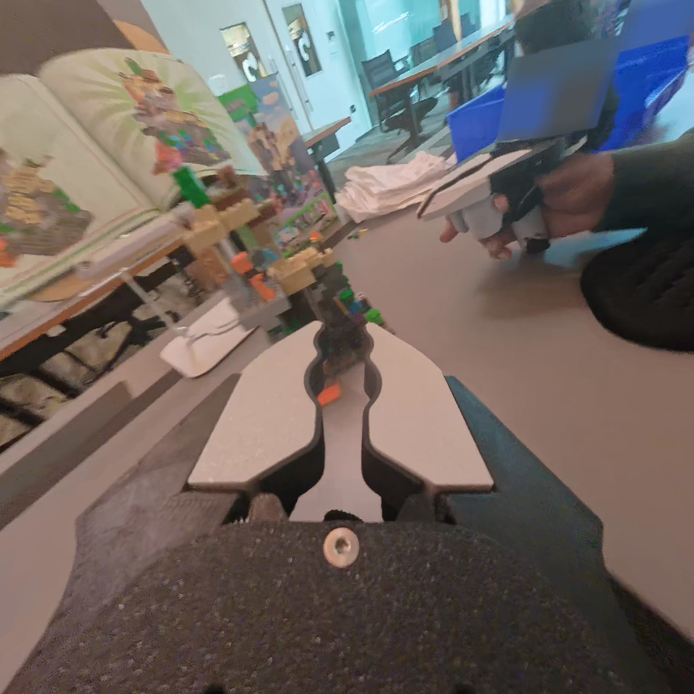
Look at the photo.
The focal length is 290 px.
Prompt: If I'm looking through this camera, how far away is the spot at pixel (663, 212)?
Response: 0.24 m.

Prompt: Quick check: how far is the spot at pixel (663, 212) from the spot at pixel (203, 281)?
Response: 2.75 m.

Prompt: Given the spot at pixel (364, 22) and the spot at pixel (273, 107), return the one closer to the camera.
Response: The spot at pixel (273, 107).

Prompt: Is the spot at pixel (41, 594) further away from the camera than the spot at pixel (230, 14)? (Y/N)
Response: N.

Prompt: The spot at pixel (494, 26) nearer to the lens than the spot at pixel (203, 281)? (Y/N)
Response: N.

